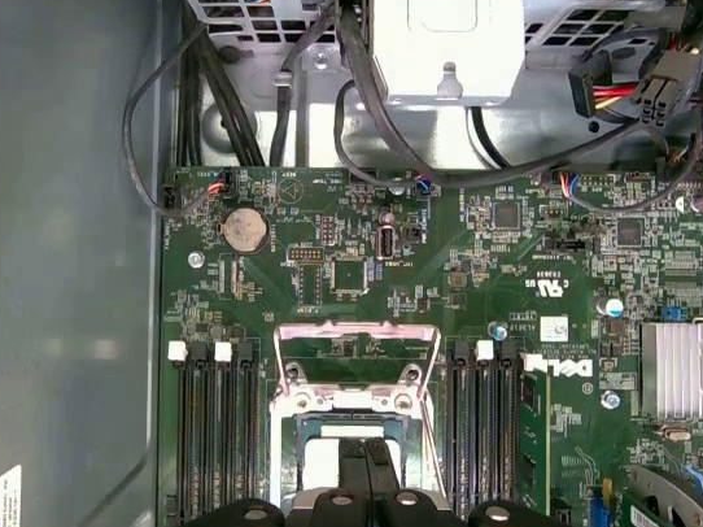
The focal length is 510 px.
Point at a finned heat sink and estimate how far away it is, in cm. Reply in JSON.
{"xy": [694, 370], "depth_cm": 22.9}
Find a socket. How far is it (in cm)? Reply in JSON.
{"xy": [353, 406], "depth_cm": 23.4}
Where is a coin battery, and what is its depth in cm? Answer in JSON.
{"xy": [243, 229], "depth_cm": 23.8}
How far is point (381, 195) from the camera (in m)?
0.243
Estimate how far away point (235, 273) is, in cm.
24.3
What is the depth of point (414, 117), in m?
0.258
